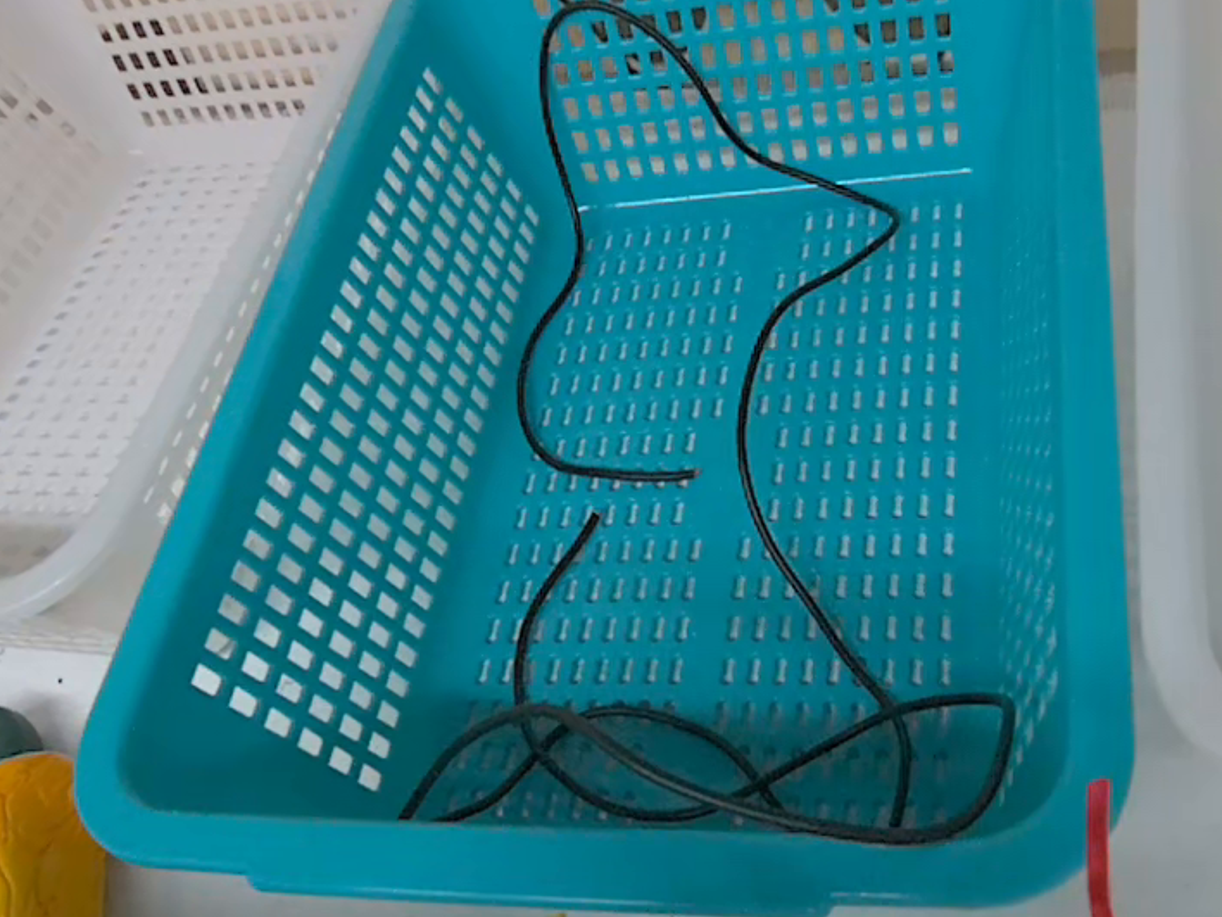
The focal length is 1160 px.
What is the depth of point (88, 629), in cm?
38.3
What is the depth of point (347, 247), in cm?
39.9
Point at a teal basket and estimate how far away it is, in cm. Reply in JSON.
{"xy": [879, 9], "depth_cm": 44.3}
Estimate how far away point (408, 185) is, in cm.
43.1
